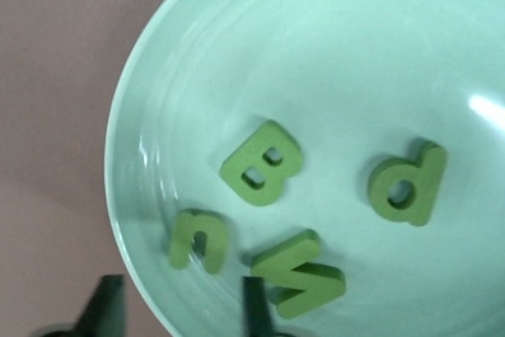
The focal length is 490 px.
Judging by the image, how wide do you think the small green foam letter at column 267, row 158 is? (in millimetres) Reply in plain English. The span of the small green foam letter at column 267, row 158 from edge to edge is 31 millimetres.
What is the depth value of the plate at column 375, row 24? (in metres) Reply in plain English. The camera is separated from the plate at column 375, row 24 by 0.181 metres.
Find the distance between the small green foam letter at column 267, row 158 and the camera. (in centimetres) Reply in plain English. The small green foam letter at column 267, row 158 sits 19.6 centimetres from the camera.
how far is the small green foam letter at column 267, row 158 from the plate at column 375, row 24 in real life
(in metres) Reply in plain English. The plate at column 375, row 24 and the small green foam letter at column 267, row 158 sit about 0.065 metres from each other.
